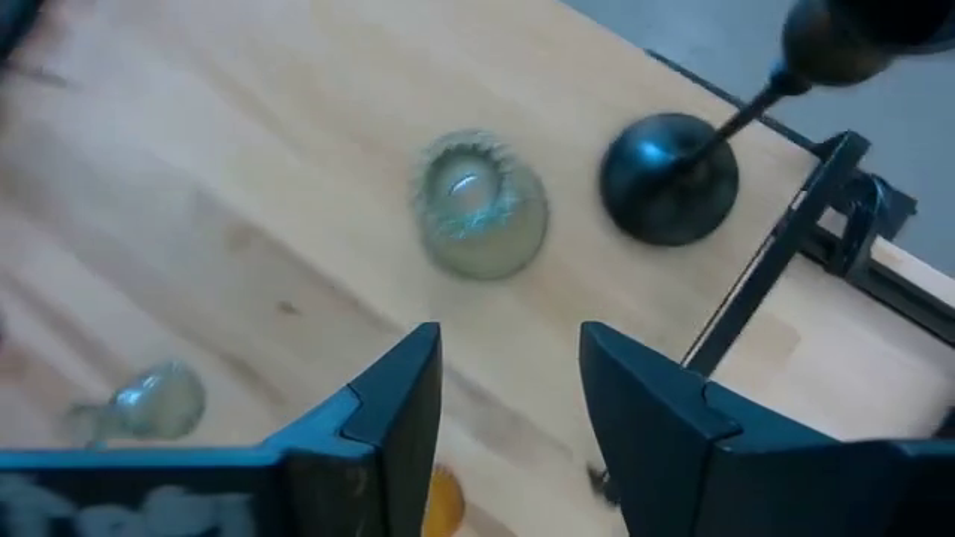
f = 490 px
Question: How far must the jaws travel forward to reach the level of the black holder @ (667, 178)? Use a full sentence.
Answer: The gripper's remaining advance to be level with the black holder @ (667, 178) is 13.6 centimeters.

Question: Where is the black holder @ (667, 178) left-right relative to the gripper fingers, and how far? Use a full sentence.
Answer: To be in line with the black holder @ (667, 178), the fingertips should slide 8.1 centimeters right.

